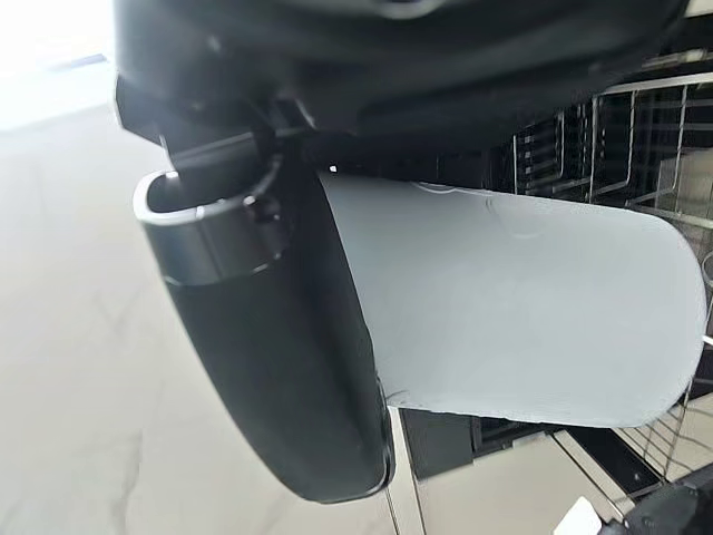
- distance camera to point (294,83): 0.05 metres
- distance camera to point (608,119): 0.39 metres
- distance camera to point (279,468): 0.08 metres
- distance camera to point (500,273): 0.09 metres
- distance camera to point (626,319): 0.09 metres
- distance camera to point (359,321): 0.07 metres
